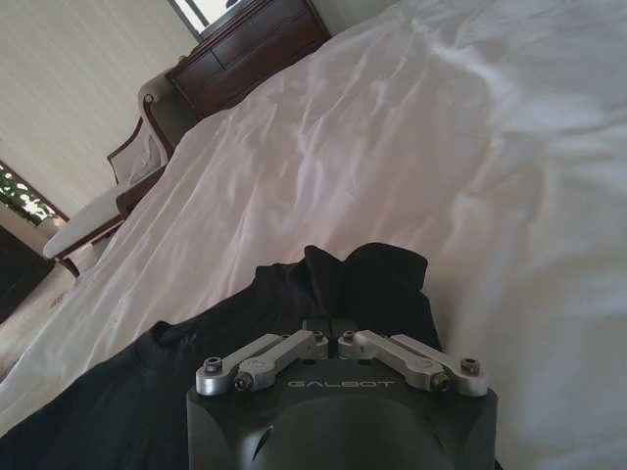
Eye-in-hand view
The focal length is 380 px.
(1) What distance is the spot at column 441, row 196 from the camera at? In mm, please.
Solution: 356 millimeters
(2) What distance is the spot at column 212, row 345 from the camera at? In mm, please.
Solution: 361 millimeters
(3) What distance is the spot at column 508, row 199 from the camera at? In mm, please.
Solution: 304 millimeters
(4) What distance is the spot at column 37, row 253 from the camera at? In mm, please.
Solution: 4271 millimeters
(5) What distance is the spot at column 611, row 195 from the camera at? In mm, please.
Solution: 249 millimeters
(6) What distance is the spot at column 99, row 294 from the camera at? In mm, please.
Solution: 650 millimeters
